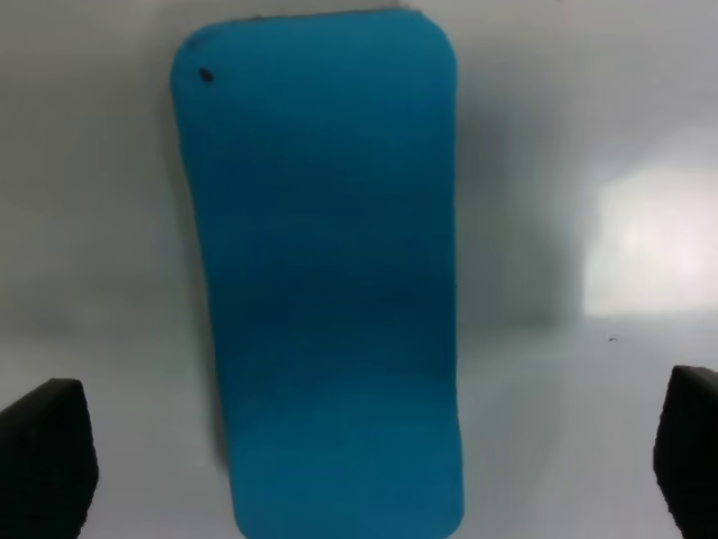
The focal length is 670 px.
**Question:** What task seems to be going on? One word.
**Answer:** Grasping

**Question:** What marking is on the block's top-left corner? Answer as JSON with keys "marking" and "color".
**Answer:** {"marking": "small spot", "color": "black"}

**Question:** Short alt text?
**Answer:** Blue rounded block between black gripper fingers

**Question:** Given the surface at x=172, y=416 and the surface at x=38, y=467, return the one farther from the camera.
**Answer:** the surface at x=172, y=416

